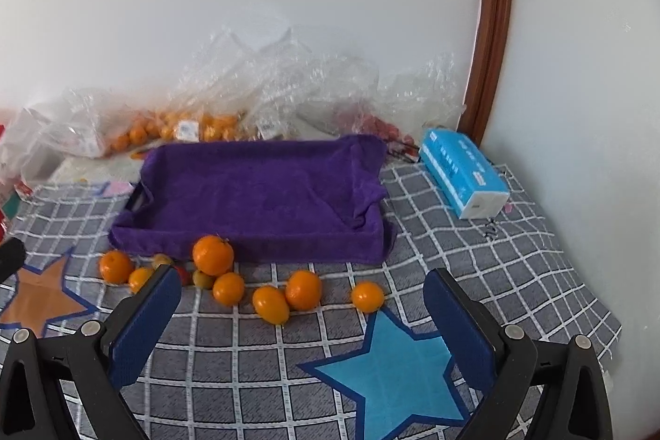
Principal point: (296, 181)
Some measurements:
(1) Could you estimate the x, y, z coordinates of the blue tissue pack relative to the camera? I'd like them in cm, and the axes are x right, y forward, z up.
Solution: (22.8, 33.3, -0.7)
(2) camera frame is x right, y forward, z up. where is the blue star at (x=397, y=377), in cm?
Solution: (8.6, 20.9, -17.2)
